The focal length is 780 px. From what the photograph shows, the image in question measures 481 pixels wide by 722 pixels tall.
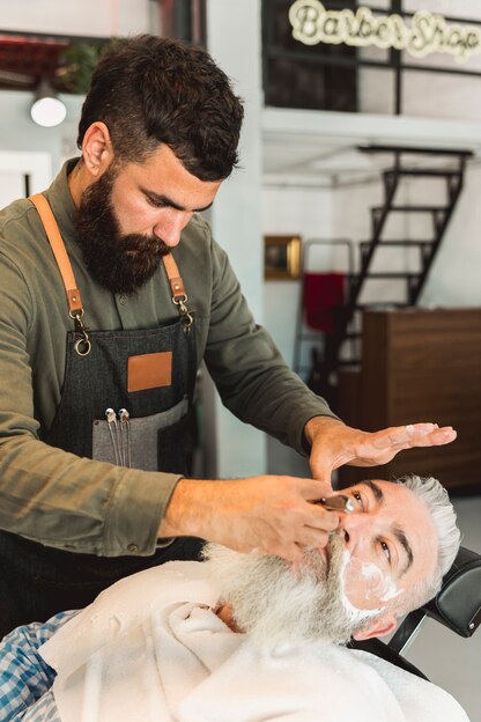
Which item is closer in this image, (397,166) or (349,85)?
(397,166)

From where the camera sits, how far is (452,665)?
11.3 ft

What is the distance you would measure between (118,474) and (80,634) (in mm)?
651

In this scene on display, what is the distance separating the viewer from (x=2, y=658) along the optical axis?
1717 mm

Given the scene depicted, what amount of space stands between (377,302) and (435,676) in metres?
5.37

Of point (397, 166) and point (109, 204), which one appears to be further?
point (397, 166)

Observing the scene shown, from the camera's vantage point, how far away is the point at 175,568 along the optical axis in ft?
6.28

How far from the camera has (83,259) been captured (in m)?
1.75

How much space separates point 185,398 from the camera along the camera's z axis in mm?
2045

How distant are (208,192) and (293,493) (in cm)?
71

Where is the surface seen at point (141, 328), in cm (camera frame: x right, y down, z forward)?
(-24, -8, 187)

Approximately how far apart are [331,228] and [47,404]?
8.14 metres

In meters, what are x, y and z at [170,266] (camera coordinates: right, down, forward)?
(-0.17, -0.23, 1.91)

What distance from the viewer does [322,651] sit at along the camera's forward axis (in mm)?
1604

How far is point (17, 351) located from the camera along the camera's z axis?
4.85 ft

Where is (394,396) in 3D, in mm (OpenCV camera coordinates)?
(1150, 263, 5790)

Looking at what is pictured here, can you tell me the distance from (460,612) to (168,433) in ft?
2.65

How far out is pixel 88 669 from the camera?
1.60 m

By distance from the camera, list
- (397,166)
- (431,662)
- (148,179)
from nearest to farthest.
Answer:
(148,179)
(431,662)
(397,166)

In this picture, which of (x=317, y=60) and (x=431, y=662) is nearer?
(x=431, y=662)

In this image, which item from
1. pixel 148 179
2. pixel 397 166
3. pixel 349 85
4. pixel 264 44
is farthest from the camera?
pixel 349 85

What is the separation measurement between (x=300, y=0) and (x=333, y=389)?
3.49 meters

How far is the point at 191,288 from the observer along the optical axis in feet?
6.41
